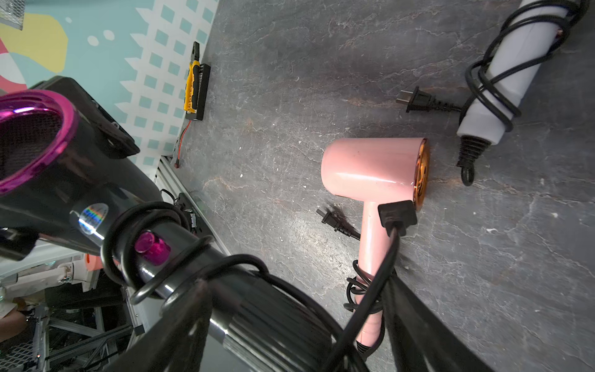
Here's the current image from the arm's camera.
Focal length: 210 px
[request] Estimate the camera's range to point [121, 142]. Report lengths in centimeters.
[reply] I'd say 14.7 centimeters.
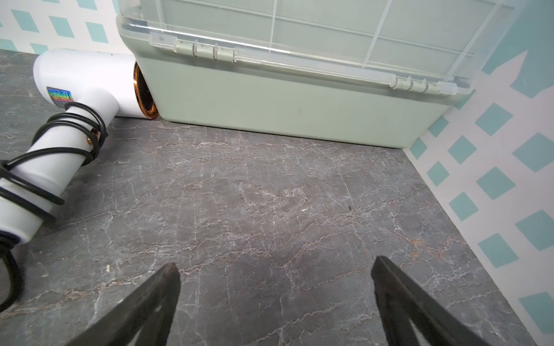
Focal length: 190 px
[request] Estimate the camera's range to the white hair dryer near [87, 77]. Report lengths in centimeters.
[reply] I'd say 22.5 centimeters.
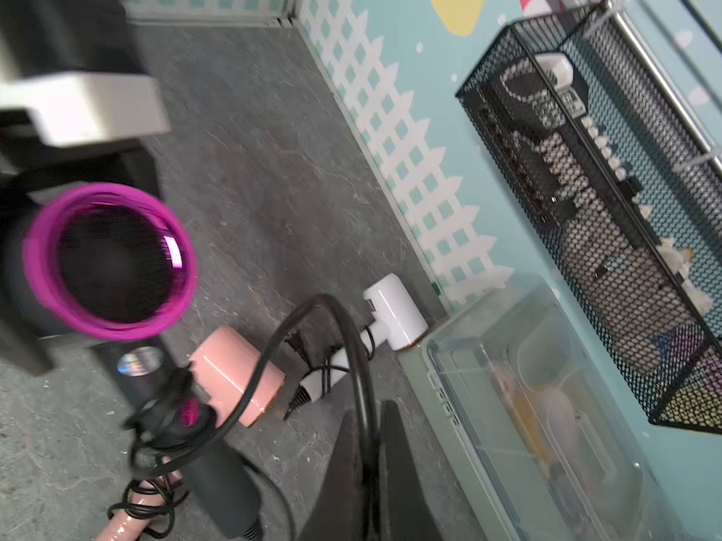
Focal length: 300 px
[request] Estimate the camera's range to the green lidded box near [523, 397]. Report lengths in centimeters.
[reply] I'd say 39.0 centimeters.
